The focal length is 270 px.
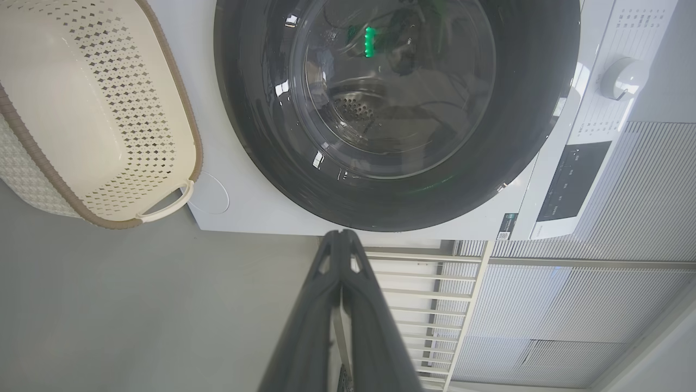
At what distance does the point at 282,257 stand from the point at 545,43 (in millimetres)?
1046

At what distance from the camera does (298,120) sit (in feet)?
1.430

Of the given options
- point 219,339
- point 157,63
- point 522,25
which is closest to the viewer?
point 522,25

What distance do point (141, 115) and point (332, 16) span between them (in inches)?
13.57

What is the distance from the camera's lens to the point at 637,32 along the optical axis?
1.011 feet

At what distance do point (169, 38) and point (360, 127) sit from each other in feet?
1.041

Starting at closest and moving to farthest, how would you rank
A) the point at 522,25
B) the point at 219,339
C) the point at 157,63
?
the point at 522,25 → the point at 157,63 → the point at 219,339

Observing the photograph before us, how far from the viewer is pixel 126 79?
1.307 ft

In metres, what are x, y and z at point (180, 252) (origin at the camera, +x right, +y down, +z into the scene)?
(-0.362, 0.130, 0.569)

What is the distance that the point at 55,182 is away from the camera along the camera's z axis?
0.242 metres

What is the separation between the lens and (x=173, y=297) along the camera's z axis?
0.551 meters

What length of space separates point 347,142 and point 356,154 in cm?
2.6

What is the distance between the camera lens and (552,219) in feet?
1.552

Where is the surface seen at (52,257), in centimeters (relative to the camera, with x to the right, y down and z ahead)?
(-40.2, 8.8, 34.1)

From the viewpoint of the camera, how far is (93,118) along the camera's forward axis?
401 millimetres

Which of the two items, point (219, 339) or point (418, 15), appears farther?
point (219, 339)

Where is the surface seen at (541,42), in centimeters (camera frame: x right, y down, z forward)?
(22.5, -17.4, 29.9)

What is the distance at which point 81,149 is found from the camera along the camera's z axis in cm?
38.4

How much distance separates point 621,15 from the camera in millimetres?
300

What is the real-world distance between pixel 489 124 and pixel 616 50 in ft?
0.578

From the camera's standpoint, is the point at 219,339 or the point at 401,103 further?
the point at 219,339

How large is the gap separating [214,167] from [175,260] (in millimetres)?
230

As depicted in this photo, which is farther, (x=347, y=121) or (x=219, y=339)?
(x=219, y=339)
